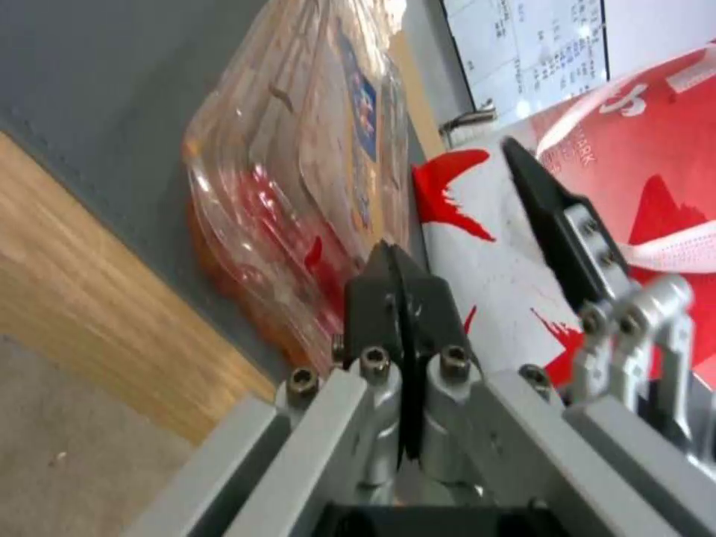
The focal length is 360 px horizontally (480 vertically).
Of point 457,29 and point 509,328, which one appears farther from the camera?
point 457,29

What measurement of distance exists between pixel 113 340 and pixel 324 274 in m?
0.08

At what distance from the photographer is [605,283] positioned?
11.5 cm

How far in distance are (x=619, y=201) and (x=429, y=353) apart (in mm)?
232

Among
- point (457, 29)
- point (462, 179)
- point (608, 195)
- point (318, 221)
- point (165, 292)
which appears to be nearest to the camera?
point (165, 292)

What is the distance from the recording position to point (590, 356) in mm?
118

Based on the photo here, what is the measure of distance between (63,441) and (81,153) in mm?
790

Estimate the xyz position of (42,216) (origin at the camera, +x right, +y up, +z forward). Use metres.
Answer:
(-0.070, 0.009, 0.079)

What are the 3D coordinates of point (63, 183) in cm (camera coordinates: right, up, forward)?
(-6.9, 1.5, 8.4)

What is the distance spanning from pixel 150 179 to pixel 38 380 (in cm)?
77.4

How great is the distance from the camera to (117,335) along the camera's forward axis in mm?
89

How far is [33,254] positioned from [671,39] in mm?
3534

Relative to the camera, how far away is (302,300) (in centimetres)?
13.9

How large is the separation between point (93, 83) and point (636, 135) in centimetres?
31.2

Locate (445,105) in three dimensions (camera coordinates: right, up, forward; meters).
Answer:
(0.781, 1.085, 3.216)

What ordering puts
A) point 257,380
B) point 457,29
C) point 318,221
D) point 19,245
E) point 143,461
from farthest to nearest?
point 457,29, point 143,461, point 318,221, point 257,380, point 19,245

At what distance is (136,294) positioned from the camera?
9.5 centimetres

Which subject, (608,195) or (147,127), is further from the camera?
(608,195)

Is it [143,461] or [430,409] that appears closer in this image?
[430,409]

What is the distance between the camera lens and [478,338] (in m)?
0.30

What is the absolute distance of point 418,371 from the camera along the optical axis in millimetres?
95

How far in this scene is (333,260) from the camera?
0.512 ft

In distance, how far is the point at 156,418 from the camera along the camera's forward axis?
10.5 cm
